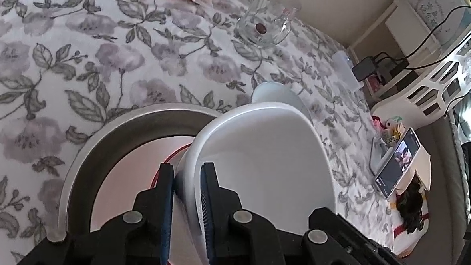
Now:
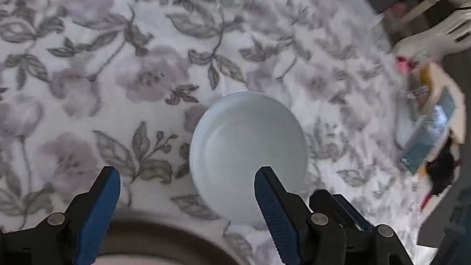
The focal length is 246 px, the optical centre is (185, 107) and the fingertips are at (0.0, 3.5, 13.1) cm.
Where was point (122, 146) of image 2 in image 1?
[196, 100]
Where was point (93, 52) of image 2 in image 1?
[184, 42]
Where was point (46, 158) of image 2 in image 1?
[139, 89]
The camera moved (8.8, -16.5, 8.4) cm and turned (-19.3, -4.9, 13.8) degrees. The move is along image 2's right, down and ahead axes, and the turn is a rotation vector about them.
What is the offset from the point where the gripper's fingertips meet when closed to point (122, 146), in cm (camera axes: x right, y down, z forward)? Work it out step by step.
Match in image 1: (196, 100)
Lens distortion: small
Corrected for the turn = (196, 100) rotated by (19.3, 4.9, -13.8) degrees = (206, 8)
Parallax in y = 8 - 146 = -138 px
Pixels from centre = 8 - 107 = -99 px
Depth = (focal length * move down - pixels from centre * move ahead) / parallax = (246 * (-16.5) - (-99) * 8.4) / (-138) = (-4059 - (-831.6)) / (-138) = -3227.4 / (-138) = 23.4 cm
Right of the camera ~ -6.2 cm
Down from the camera ~ 3.9 cm
From the fingertips = (right, down, depth) - fingertips = (-6.2, 3.9, 23.4) - (0.0, 3.5, 13.1) = (-6.2, 0.4, 10.3) cm
If I closed now, would that point be between the fingertips? no
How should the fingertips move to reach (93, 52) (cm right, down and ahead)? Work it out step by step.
Match in image 1: (184, 42)
Lens distortion: small
Corrected for the turn = (184, 42) rotated by (19.3, 4.9, -13.8) degrees = (177, -59)
Parallax in y = -59 - 52 = -111 px
Pixels from centre = -59 - 107 = -166 px
Depth = (focal length * move down - pixels from centre * move ahead) / parallax = (246 * (-16.5) - (-166) * 8.4) / (-111) = (-4059 - (-1394.4)) / (-111) = -2664.6 / (-111) = 24.0 cm
Right of the camera ~ -9.7 cm
Down from the camera ~ -5.8 cm
From the fingertips = (right, down, depth) - fingertips = (-9.7, -5.8, 24.0) - (0.0, 3.5, 13.1) = (-9.7, -9.3, 10.9) cm
If I closed now, would that point be between the fingertips? no
